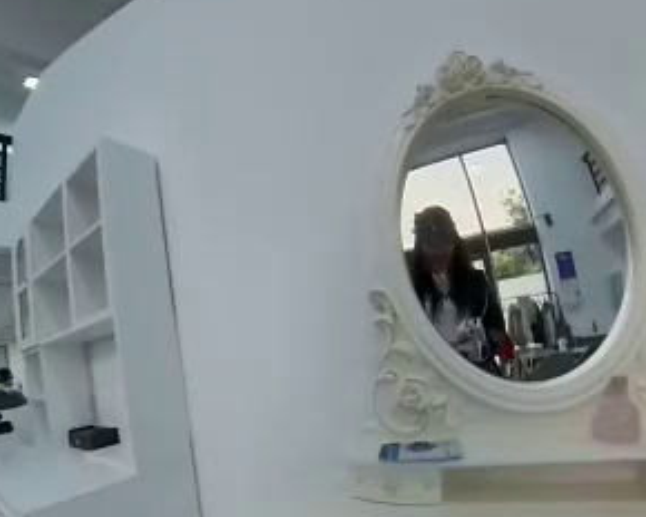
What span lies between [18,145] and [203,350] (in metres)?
3.066

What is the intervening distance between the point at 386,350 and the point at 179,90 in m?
1.171

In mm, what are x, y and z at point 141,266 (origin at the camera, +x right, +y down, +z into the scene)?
(-573, 2, 992)

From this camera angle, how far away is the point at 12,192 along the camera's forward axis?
2.285m

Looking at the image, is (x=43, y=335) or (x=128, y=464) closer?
(x=128, y=464)

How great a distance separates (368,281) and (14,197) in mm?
3123

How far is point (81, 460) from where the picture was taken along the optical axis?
838 millimetres

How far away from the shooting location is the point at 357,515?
1.789ft

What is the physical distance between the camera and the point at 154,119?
49.65 inches

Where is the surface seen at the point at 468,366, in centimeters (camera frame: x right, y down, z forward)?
(28.6, 18.9, 64.1)

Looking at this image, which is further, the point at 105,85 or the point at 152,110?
the point at 105,85

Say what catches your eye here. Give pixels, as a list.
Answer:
- oval mirror (515, 246)

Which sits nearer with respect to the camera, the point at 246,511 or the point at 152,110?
the point at 246,511

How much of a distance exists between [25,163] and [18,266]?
4.902 ft

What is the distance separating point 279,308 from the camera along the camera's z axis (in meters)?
0.881

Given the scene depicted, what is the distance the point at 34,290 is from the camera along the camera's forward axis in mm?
1128

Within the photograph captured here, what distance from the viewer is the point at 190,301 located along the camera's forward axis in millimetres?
1041

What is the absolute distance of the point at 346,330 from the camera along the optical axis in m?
0.792
